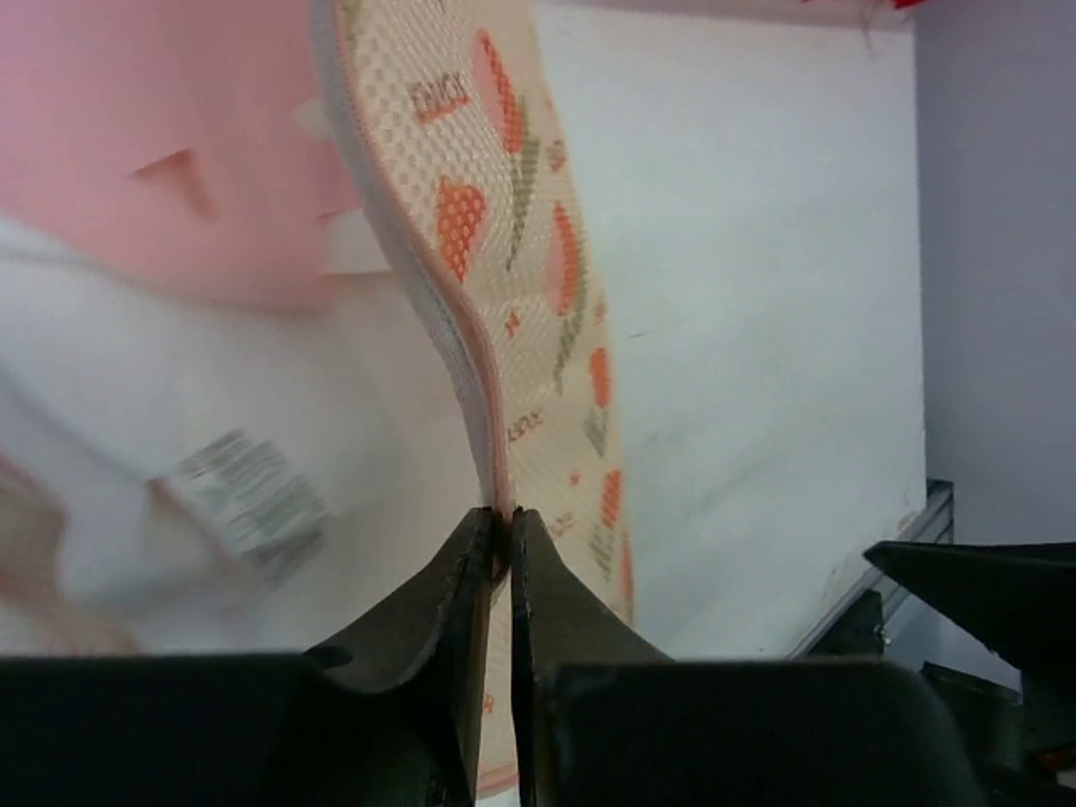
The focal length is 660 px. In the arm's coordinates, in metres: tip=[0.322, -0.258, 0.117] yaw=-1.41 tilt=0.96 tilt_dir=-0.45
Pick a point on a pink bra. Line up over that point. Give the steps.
Pink bra: pixel (160, 160)
Spot straight below the gripper: (326, 452)
Offset right in the picture ≈ -0.048 m
Offset up in the picture ≈ 0.092 m
Picture right, in the arm's axes = (cos(yaw), sin(yaw)) = (cos(-1.41), sin(-1.41)) = (0.160, -0.987)
Picture up, in the arm's axes = (-sin(yaw), cos(yaw)) = (0.987, 0.160)
Move = offset right * picture right + offset up * picture up = -0.048 * (0.160, -0.987) + 0.092 * (0.987, 0.160) = (0.083, 0.062) m
Goal = tip + move = (0.322, -0.258) + (0.083, 0.062) = (0.405, -0.196) m
Length of the move = sqrt(0.083^2 + 0.062^2) = 0.104 m
Lined up already (within 0.02 m)? 0.104 >= 0.02, so no
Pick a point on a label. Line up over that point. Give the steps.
Label: pixel (254, 488)
Spot straight below the gripper: (326, 452)
Offset right in the picture ≈ -0.025 m
Offset up in the picture ≈ -0.009 m
Picture right, in the arm's axes = (cos(yaw), sin(yaw)) = (cos(-1.41), sin(-1.41)) = (0.160, -0.987)
Picture up, in the arm's axes = (-sin(yaw), cos(yaw)) = (0.987, 0.160)
Move = offset right * picture right + offset up * picture up = -0.025 * (0.160, -0.987) + (-0.009) * (0.987, 0.160) = (-0.013, 0.023) m
Goal = tip + move = (0.322, -0.258) + (-0.013, 0.023) = (0.309, -0.235) m
Length of the move = sqrt((-0.013)^2 + 0.023^2) = 0.026 m
Lined up already (within 0.02 m)? 0.026 >= 0.02, so no
